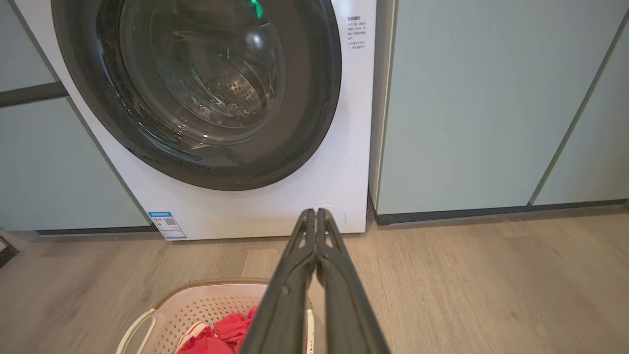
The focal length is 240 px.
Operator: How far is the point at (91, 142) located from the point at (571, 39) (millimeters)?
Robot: I'd say 1045 mm.
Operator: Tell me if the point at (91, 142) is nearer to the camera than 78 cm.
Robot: Yes
